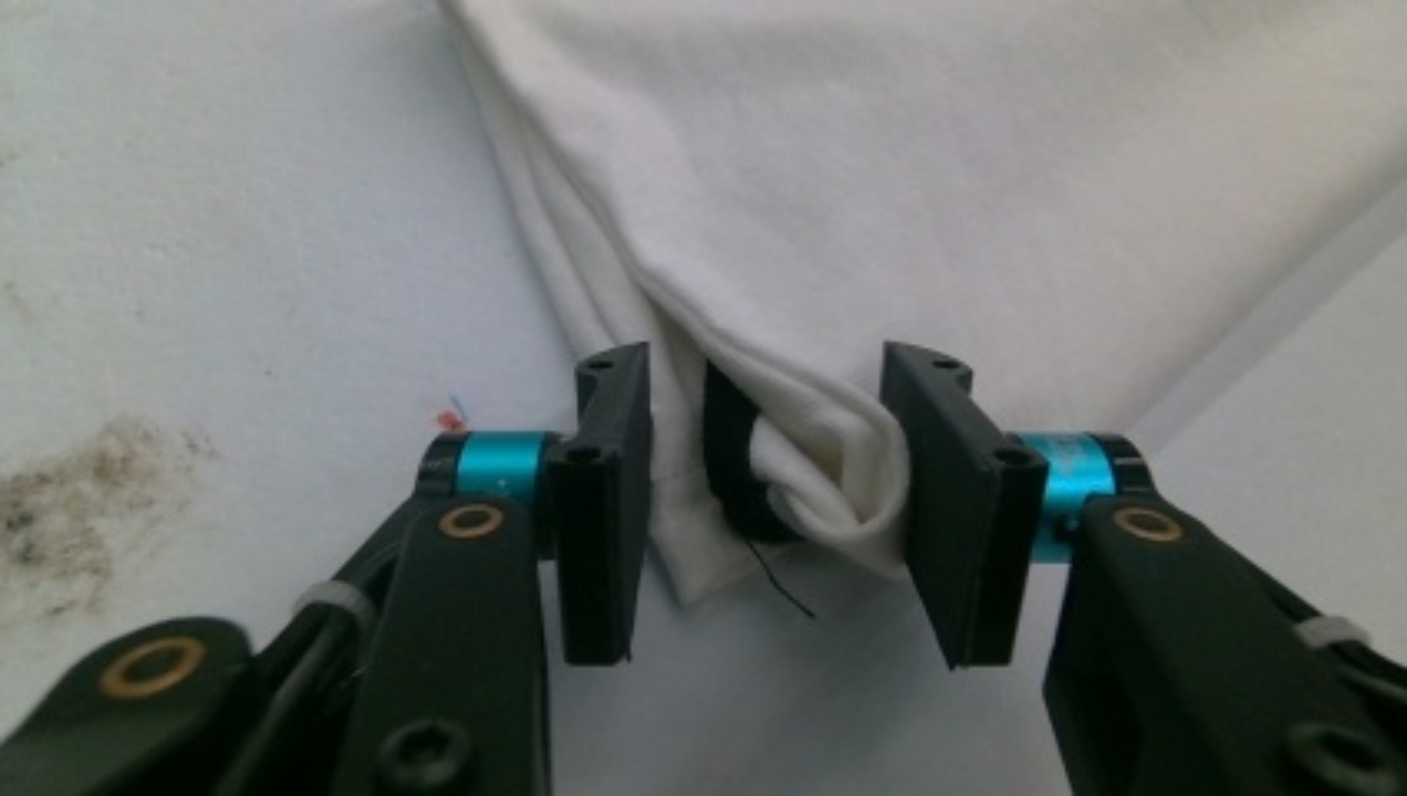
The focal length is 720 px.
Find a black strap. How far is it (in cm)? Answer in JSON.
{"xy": [731, 409], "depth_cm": 9.9}
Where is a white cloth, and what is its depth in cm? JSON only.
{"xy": [1013, 184], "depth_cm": 13.8}
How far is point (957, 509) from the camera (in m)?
0.077
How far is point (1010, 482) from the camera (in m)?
0.071
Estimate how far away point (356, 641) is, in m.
0.061
